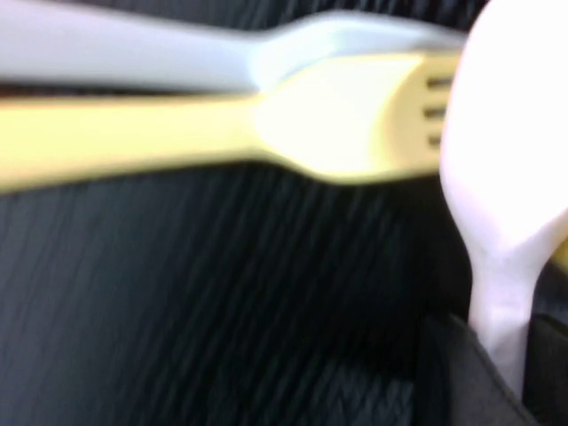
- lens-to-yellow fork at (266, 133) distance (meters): 0.116
